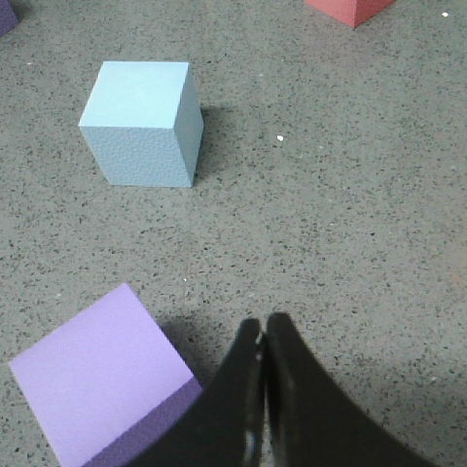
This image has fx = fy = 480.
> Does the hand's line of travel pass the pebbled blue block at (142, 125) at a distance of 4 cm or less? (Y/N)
N
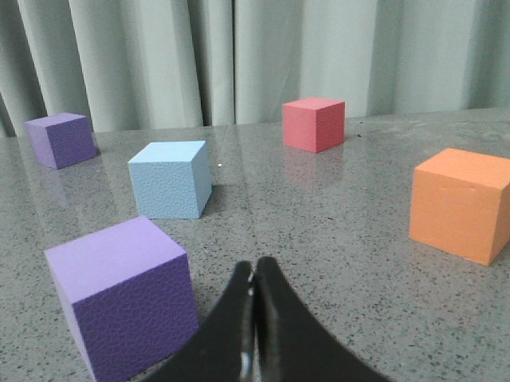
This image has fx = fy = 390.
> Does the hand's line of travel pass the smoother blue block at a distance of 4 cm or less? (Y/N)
N
